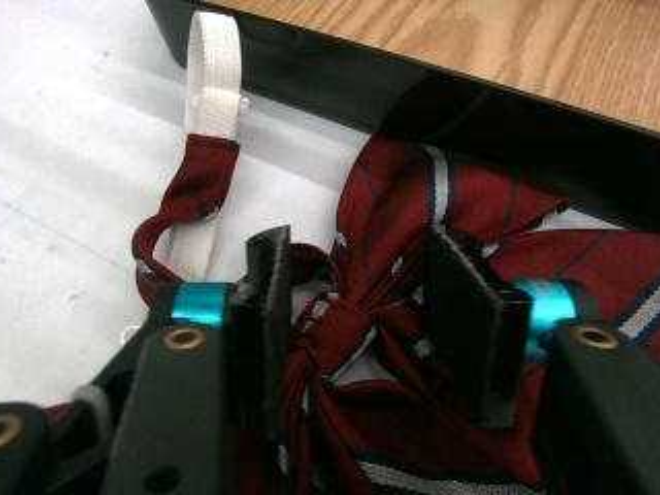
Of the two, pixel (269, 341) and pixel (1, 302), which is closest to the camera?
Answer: Pixel (269, 341) is closer.
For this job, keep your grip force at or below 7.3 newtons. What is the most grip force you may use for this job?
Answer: You may use at most 7.3 newtons.
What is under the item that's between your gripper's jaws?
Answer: The item is lying on a white surface.
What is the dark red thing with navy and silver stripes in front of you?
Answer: It is a knotted piece of striped fabric that looks like a necktie.
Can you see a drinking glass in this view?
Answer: No, there isn't one.
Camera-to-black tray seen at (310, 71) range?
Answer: Roughly 132 mm from the viewpoint.
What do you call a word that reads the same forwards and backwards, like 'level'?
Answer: A palindrome
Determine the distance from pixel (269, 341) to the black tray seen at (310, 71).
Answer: ~91 mm
